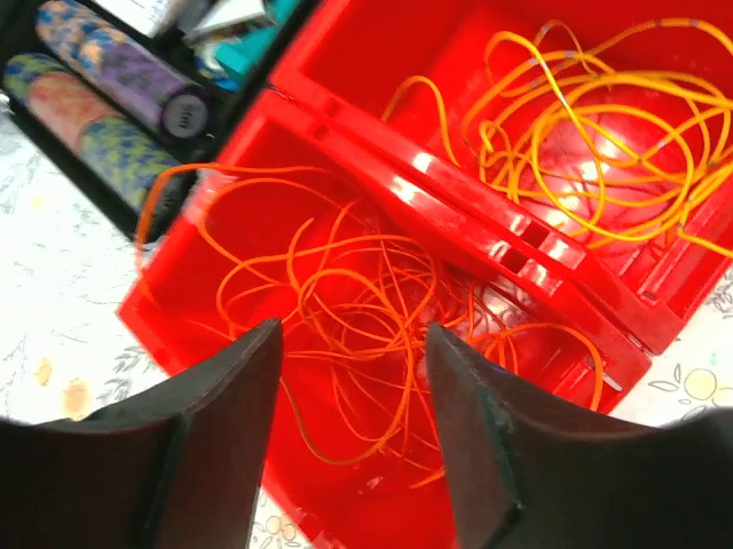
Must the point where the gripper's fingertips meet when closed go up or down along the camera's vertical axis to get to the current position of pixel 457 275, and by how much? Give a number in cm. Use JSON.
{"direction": "up", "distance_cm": 2.0}

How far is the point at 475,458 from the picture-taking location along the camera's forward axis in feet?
0.288

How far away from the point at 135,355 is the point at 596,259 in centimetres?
27.3

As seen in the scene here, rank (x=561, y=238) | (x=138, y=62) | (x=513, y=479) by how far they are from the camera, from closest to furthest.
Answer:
1. (x=513, y=479)
2. (x=561, y=238)
3. (x=138, y=62)

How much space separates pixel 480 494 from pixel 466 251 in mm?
81

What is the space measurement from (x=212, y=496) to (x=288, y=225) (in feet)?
0.530

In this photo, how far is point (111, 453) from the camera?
0.156 feet

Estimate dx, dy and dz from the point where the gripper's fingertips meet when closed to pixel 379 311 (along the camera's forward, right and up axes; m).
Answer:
(0.082, 0.013, 0.001)

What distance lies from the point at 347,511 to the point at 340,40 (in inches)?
7.24

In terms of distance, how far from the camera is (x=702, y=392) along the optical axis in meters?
0.181

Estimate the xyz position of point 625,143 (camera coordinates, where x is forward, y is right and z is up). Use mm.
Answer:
(200, 121, 61)

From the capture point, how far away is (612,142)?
20.2 centimetres

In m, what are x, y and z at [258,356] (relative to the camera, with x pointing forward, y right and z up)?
(0.116, -0.026, -0.020)

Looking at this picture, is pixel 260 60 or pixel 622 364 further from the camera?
pixel 260 60

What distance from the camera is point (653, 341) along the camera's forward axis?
155mm

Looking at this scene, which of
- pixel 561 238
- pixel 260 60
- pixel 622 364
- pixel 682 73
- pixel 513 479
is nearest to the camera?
pixel 513 479

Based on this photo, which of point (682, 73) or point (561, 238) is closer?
point (561, 238)

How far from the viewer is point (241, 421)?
0.099 metres

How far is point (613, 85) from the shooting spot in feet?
0.676

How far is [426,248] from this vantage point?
201mm

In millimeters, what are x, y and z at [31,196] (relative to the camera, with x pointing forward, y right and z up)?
(353, -259, 66)

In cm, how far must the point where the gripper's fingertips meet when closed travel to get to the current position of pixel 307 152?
8.6

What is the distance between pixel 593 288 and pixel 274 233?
0.478ft

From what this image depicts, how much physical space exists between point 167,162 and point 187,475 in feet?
0.727

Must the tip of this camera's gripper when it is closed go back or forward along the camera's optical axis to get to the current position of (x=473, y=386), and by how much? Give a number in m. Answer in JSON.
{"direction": "back", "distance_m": 0.058}

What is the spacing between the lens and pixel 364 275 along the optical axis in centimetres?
23.6
